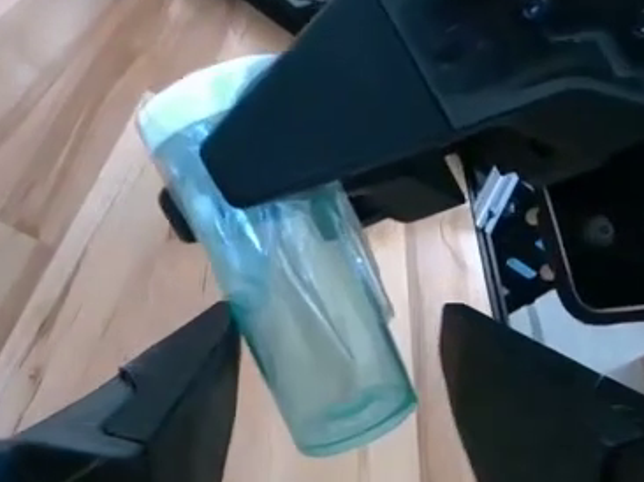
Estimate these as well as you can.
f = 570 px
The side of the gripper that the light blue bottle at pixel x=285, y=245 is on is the left.
